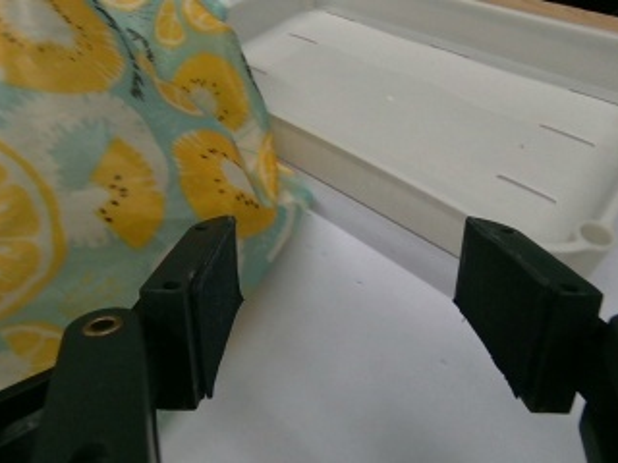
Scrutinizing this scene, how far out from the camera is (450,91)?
311mm

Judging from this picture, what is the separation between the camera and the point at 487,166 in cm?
25.7

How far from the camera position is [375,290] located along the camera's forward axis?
8.23 inches

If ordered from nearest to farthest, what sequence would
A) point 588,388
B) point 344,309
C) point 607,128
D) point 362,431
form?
point 588,388 < point 362,431 < point 344,309 < point 607,128

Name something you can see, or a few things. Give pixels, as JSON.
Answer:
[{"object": "cloth", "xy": [49, 174]}]

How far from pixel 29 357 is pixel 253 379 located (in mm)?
91

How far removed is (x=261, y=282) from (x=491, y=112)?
20.1 centimetres

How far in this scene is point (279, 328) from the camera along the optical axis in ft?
0.654

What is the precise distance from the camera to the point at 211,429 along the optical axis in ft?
0.567

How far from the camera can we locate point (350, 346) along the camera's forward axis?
191mm

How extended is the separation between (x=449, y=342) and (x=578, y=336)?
12.4 cm

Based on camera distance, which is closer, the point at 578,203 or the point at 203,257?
the point at 203,257

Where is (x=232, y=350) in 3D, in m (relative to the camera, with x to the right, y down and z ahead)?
(-0.035, 0.055, 0.194)

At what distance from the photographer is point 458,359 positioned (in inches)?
7.26

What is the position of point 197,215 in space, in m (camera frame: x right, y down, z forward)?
(-0.040, -0.006, 0.152)

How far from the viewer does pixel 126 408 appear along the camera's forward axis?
5.1 centimetres

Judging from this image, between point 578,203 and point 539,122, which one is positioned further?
point 539,122

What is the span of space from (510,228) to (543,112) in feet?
0.795
